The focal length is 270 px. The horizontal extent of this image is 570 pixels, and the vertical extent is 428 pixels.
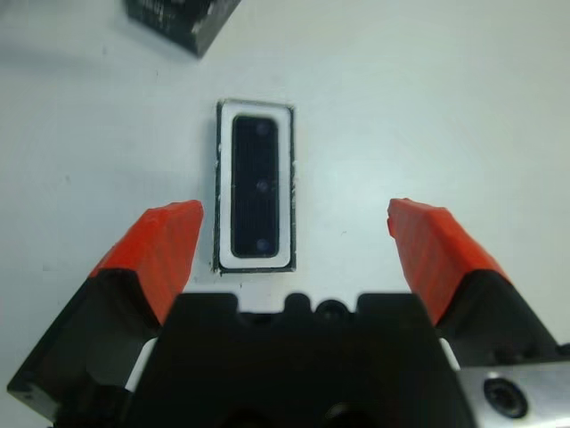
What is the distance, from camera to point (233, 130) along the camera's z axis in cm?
16.5

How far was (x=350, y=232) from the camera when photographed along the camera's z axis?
197 millimetres

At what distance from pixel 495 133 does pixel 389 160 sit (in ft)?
0.377

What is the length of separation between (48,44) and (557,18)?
48.4cm

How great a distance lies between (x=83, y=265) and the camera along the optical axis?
0.513ft

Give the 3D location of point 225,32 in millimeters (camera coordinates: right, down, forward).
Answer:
(-49, -143, 191)

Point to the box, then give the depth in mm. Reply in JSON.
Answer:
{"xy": [223, 179], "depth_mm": 161}

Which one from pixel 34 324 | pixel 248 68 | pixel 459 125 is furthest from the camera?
pixel 459 125

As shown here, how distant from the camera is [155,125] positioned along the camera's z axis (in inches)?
6.84

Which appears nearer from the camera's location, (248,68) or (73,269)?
(73,269)

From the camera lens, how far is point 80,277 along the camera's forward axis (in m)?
0.155

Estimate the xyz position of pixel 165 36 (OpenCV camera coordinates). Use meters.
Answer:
(-0.086, -0.130, 0.176)

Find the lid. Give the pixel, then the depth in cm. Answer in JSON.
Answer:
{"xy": [179, 18], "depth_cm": 15.9}

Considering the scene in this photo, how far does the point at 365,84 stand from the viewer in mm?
213

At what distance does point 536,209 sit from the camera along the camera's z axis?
240 mm

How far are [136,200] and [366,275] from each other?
0.537 feet

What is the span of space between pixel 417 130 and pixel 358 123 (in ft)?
0.174

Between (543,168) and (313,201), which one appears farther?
(543,168)

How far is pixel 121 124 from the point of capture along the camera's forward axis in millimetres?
169
